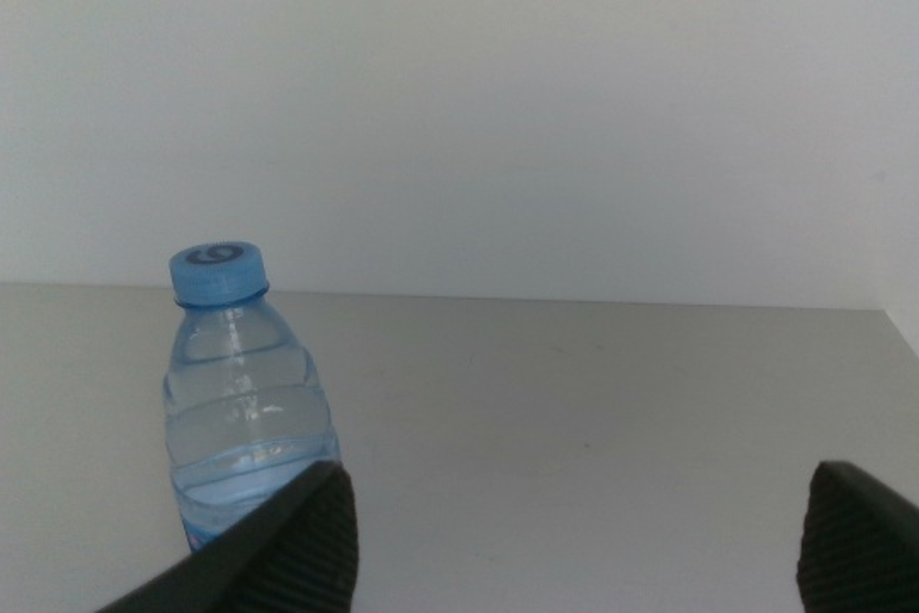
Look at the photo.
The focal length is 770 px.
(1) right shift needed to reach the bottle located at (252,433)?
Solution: no
